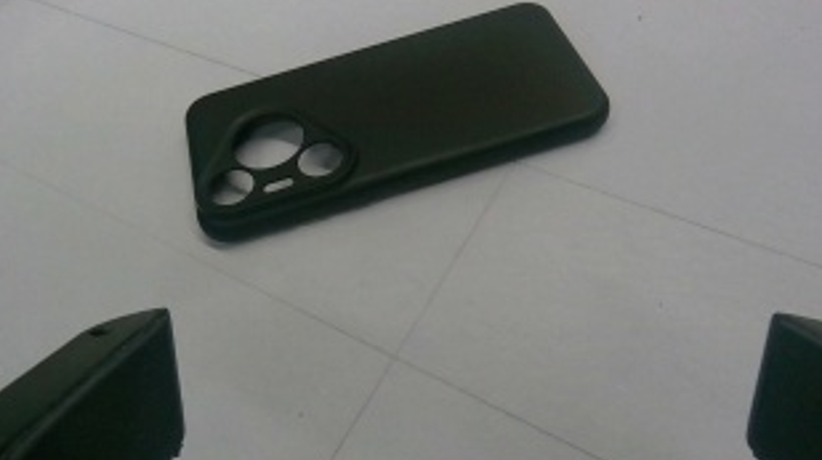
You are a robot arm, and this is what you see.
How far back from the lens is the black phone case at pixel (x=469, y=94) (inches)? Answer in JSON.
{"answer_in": 9.2}
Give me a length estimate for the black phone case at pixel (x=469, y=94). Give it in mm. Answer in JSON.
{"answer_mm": 164}
